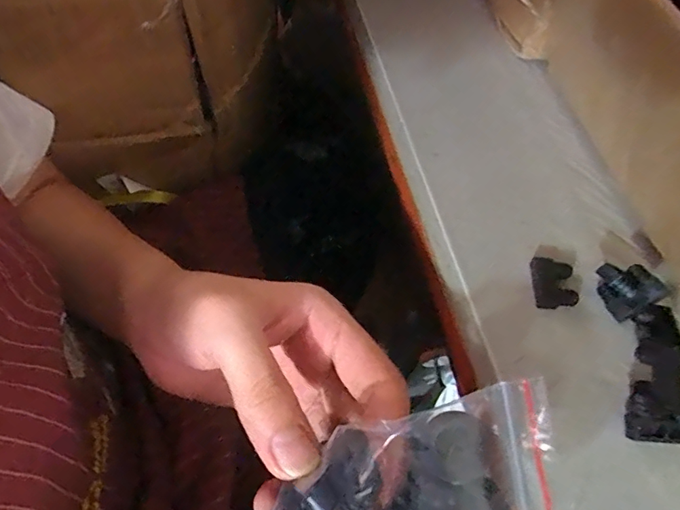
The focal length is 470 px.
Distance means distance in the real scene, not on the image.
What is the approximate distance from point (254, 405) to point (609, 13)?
25.0 centimetres

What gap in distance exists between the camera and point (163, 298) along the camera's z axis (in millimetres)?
199

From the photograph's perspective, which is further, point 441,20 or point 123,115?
point 441,20

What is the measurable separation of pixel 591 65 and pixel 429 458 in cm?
24.6

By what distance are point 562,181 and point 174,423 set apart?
28.8 cm

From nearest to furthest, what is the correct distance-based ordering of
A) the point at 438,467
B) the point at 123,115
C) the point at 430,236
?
1. the point at 438,467
2. the point at 430,236
3. the point at 123,115

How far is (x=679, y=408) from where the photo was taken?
19.3 centimetres

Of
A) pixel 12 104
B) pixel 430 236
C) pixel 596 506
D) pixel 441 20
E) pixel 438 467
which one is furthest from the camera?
pixel 441 20

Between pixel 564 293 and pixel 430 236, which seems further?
pixel 430 236

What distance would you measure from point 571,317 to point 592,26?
6.37 inches

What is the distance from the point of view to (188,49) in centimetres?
34.3

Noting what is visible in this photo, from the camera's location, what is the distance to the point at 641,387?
20.2cm

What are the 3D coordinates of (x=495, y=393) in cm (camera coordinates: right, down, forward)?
(5.5, 4.9, 16.5)

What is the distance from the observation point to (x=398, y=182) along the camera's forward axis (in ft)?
1.006

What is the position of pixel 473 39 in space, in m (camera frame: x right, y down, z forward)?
(0.115, -0.186, 0.402)

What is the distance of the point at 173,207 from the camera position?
0.438 meters

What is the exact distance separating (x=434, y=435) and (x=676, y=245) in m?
0.162

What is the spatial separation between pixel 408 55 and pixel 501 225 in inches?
12.63

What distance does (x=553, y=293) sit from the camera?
0.227 m

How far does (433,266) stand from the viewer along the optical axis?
10.22 inches

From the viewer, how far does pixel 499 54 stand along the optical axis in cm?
36.6

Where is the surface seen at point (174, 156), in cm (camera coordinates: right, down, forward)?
(-14.5, -8.7, 40.8)

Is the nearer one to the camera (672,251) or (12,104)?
(672,251)
